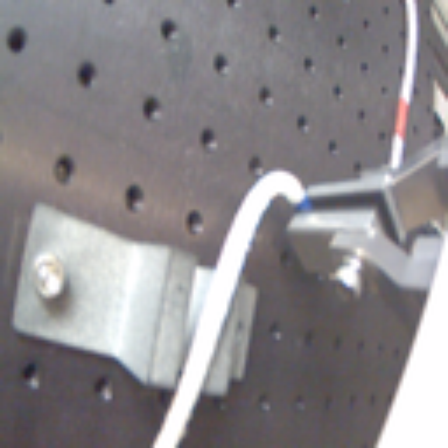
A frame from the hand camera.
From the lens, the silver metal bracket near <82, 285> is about 105 millimetres away.
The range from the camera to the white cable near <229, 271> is 106 millimetres.
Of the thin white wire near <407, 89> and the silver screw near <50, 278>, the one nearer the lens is the silver screw.
